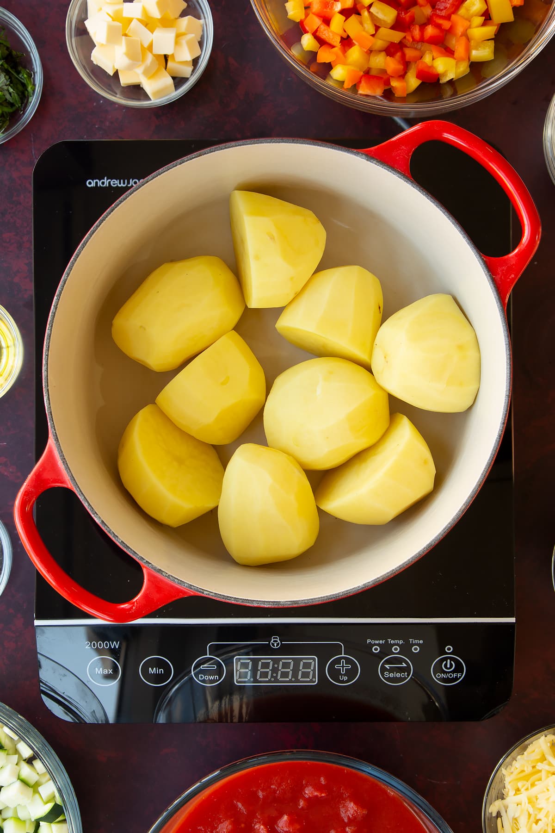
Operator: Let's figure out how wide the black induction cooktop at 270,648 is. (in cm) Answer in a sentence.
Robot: The estimated width of the black induction cooktop at 270,648 is 31.8 cm.
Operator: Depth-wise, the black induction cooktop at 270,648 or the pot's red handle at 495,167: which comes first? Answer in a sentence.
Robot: Between the black induction cooktop at 270,648 and the pot's red handle at 495,167, the one closer to the camera is the pot's red handle.
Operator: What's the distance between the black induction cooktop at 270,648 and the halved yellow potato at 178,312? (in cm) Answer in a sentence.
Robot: The distance of the black induction cooktop at 270,648 from the halved yellow potato at 178,312 is about 21.2 cm.
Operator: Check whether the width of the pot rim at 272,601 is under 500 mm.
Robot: Yes.
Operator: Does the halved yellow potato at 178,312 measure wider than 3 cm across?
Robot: Yes.
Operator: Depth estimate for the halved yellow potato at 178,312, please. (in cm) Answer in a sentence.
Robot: The range from the camera to the halved yellow potato at 178,312 is 48.9 cm.
